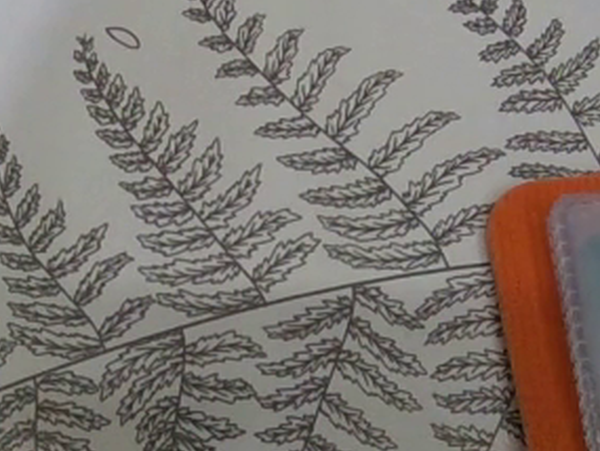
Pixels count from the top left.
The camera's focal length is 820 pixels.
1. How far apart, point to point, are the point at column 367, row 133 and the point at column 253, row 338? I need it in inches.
1.3 in
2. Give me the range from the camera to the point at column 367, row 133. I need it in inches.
4.6 in
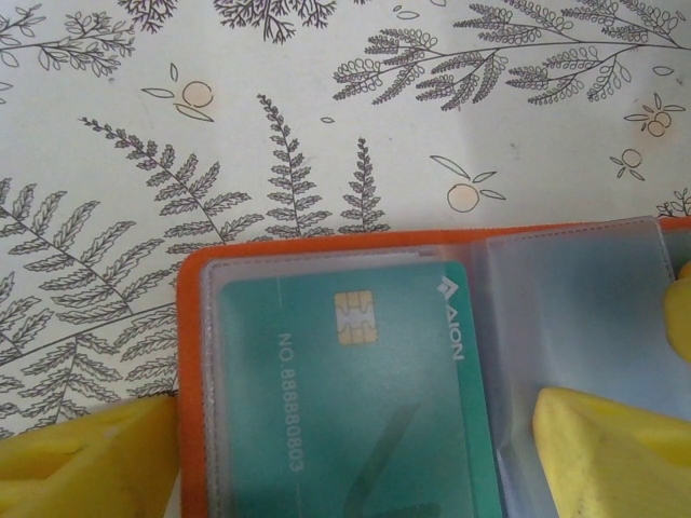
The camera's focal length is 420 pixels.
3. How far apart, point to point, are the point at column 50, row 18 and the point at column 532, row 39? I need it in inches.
5.1 in
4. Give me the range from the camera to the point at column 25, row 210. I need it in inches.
3.9 in
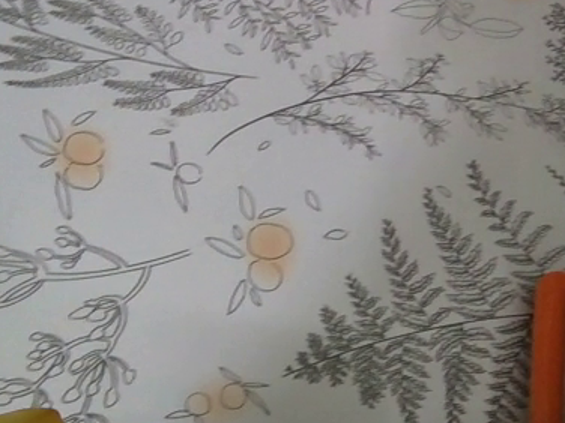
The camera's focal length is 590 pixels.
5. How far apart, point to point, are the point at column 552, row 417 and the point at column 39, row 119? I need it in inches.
6.5 in
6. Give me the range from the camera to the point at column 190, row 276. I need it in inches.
6.4 in
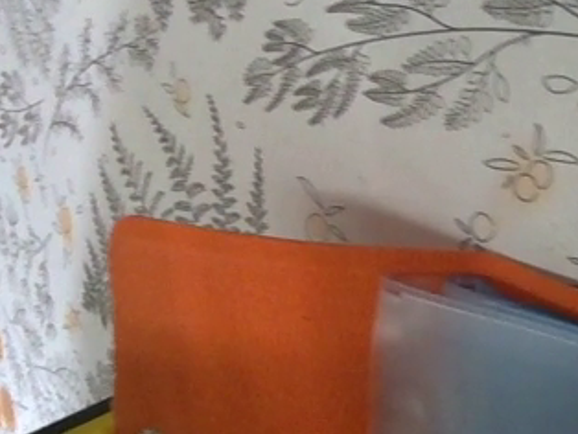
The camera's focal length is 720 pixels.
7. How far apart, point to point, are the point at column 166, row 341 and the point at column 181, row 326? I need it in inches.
0.2 in
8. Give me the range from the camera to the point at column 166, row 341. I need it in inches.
6.1 in
